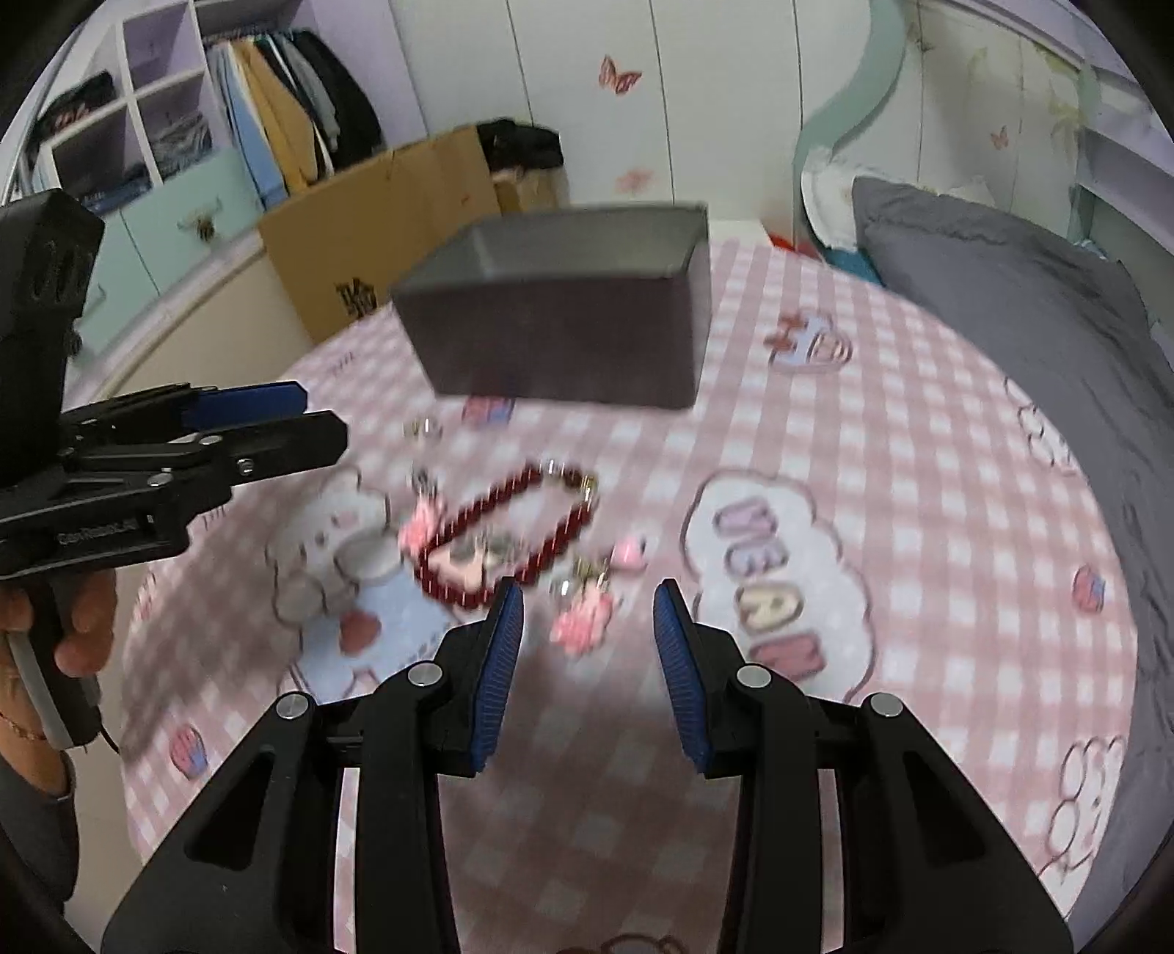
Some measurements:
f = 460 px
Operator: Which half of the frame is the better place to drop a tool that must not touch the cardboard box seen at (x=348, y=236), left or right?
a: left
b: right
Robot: b
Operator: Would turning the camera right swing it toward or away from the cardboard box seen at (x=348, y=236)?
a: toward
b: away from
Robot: b
